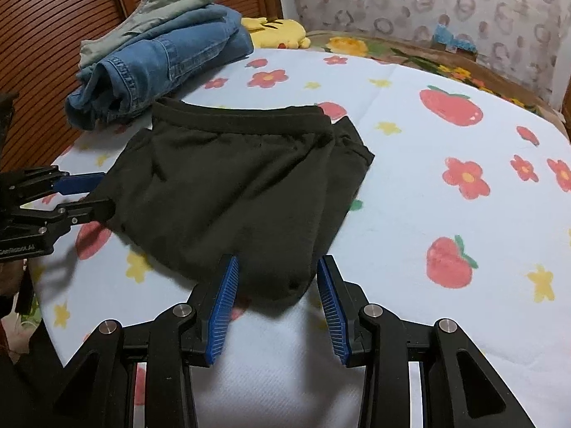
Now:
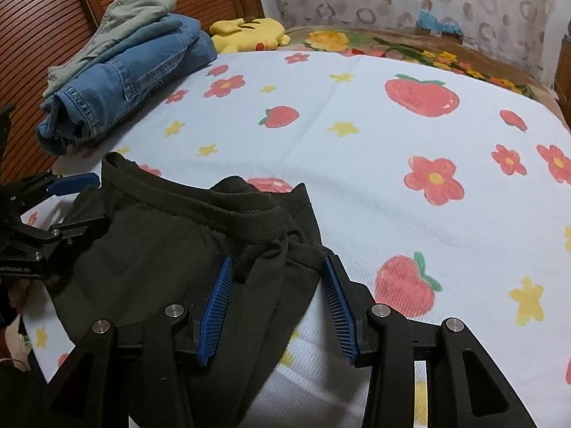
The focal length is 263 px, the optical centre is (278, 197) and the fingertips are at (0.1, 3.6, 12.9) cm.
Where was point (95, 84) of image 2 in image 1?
[142, 59]
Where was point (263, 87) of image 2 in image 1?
[307, 83]
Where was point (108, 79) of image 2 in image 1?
[155, 55]
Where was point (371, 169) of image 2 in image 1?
[414, 164]
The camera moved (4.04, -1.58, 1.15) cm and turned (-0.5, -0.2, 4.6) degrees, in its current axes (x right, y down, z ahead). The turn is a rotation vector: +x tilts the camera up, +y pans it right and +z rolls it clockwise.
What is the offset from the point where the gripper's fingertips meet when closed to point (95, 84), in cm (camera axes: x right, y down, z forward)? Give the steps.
Match in image 1: (142, 59)
Lens distortion: too large to triangulate
Depth by eye ≈ 21.1 cm
Right of the camera ≈ -19.5 cm
Down from the camera ≈ -12.1 cm
Offset = (right, down, depth) - fingertips = (-19.5, -12.1, 21.1) - (0.1, 3.6, 12.9) = (-19.6, -15.7, 8.2) cm
Would the fingertips close on that exact spot? no
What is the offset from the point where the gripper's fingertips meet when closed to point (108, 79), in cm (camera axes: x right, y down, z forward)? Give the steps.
Match in image 1: (155, 55)
Lens distortion: too large to triangulate
Depth by eye ≈ 22.3 cm
Right of the camera ≈ -18.8 cm
Down from the camera ≈ -13.0 cm
Offset = (right, down, depth) - fingertips = (-18.8, -13.0, 22.3) - (0.1, 3.6, 12.9) = (-18.9, -16.6, 9.4) cm
Would the fingertips close on that exact spot? no
